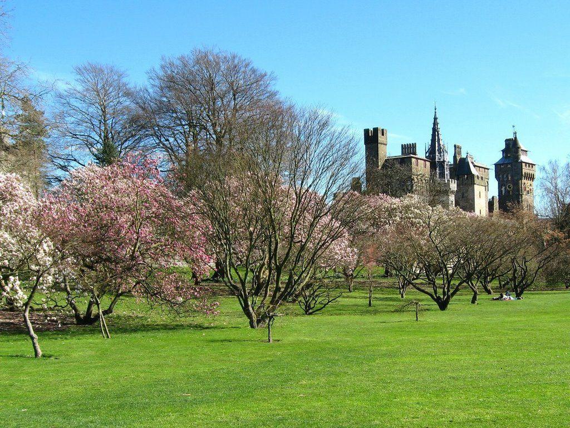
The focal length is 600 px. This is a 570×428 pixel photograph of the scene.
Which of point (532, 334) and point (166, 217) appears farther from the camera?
point (166, 217)

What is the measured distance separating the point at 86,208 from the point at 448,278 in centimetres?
1987

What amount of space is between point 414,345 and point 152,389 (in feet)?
27.8

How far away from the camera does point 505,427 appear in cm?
841

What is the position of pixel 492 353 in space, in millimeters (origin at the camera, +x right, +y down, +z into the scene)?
(5358, 3586, 15570)

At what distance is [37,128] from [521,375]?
23365 mm

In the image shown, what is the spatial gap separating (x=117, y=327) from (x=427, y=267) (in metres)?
19.7

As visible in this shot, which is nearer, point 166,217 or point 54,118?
point 166,217

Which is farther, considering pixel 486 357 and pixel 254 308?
pixel 254 308

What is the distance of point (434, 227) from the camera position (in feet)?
115

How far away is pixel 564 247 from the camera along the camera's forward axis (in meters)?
51.1

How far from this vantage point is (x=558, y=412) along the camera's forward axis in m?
8.98

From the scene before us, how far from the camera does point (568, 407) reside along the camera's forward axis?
9203 mm

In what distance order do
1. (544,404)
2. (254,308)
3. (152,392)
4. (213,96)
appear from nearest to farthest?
(544,404)
(152,392)
(254,308)
(213,96)

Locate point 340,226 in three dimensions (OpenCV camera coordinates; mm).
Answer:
(2024, 447, 22078)

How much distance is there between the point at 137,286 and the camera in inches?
952

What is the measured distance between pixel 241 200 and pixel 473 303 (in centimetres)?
2124

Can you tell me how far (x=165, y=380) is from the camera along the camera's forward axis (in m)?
12.9

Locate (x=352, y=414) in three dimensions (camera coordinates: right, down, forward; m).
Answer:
(1.03, 3.09, 9.32)

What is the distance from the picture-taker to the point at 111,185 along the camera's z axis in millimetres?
25938

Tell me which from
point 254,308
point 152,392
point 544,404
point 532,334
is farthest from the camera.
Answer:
point 254,308

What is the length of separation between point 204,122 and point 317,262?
19.4 meters

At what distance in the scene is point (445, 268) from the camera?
34844 millimetres
